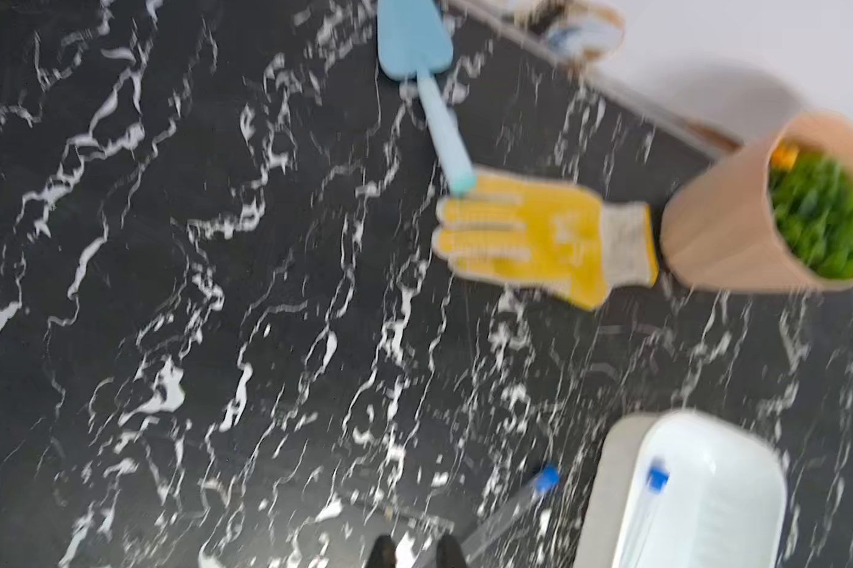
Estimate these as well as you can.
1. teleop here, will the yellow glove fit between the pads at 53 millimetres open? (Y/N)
N
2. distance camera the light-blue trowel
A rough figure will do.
around 370 millimetres
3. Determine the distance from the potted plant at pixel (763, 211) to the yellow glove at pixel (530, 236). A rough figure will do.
around 176 millimetres
